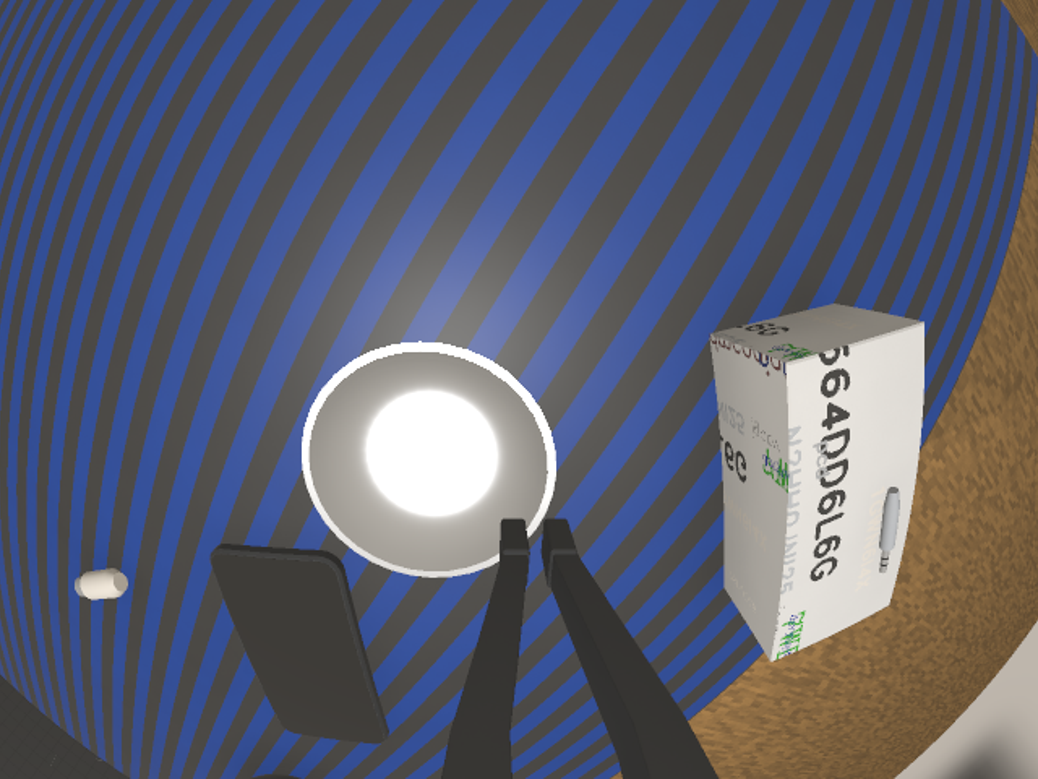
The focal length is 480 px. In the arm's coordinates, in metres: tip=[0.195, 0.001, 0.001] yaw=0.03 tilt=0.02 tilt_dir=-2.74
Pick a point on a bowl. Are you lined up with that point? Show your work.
Bowl: pixel (427, 458)
Going straight down, the gripper lands at: (526, 490)
Error right in the image ≈ -0.040 m
Error up in the image ≈ 0.008 m
Image right, in the arm's axes = (cos(yaw), sin(yaw)) = (cos(0.03), sin(0.03)) = (1.000, 0.030)
Image up, in the arm's axes = (-sin(yaw), cos(yaw)) = (-0.030, 1.000)
Move = error right × image right + error up × image up = -0.040 × (1.000, 0.030) + 0.008 × (-0.030, 1.000) = (-0.040, 0.007) m
Target = tip + move = (0.195, 0.001) + (-0.040, 0.007) = (0.155, 0.008) m
Length of the move = √((-0.040)² + 0.007²) = 0.041 m
Lined up (within 0.02 m)? 0.041 ≥ 0.02, so no
